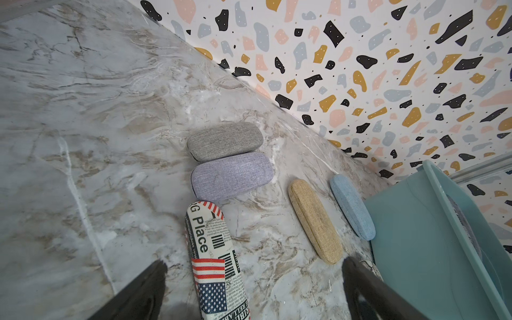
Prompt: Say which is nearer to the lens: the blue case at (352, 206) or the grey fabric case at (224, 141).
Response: grey fabric case

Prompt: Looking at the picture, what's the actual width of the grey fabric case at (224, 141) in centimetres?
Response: 6.3

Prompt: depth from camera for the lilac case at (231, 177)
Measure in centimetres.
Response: 29.2

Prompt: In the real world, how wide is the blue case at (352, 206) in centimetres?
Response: 5.5

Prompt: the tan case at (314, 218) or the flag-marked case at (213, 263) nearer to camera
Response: flag-marked case

